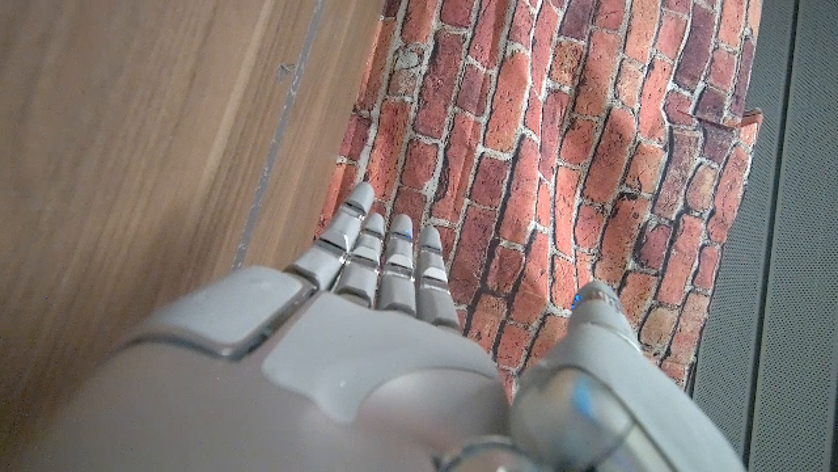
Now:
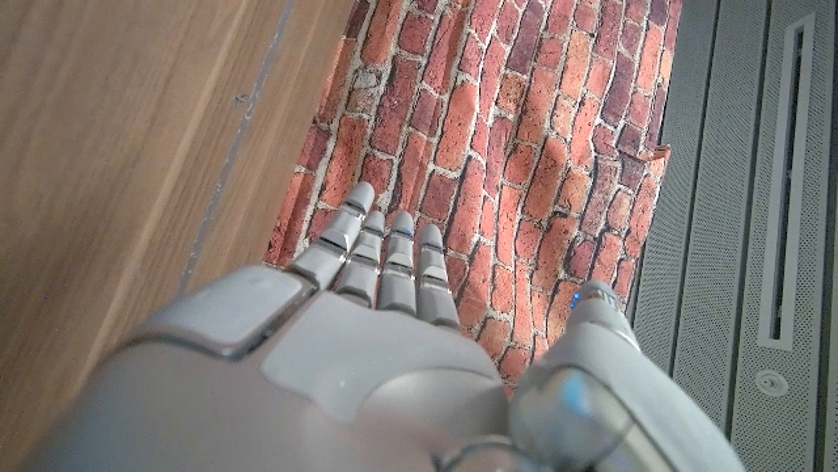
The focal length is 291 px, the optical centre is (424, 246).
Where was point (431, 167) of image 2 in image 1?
[480, 149]
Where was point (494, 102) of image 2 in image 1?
[546, 74]
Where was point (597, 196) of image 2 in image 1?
[674, 172]
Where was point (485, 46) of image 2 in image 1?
[536, 11]
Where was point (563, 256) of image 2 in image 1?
[632, 243]
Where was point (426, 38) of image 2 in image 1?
[470, 8]
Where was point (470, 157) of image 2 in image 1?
[523, 136]
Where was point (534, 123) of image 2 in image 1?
[595, 94]
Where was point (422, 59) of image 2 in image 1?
[467, 32]
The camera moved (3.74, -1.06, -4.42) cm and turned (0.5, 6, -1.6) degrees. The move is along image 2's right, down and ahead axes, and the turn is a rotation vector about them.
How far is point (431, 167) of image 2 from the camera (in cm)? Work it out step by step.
Same point in image 1: (480, 149)
Lens distortion: small
Without the rotation = (480, 149) rotated by (-0.5, -6, 1.6) degrees = (451, 154)
Disparity in x = 451 − 431 = 20 px
Pixels from centre = 451 − 424 = 27 px
Depth = (focal length × move right − pixels from centre × move ahead) / disparity = (291 × 3.74 − 27 × (-4.42)) / 20 = (1088.34 − (-119.34)) / 20 = 1207.68 / 20 = 60.4 cm
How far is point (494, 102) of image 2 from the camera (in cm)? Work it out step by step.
Same point in image 1: (546, 74)
Lens distortion: small, but non-square pixels can throw off triangulation
Estimated depth ≈ 69.1 cm
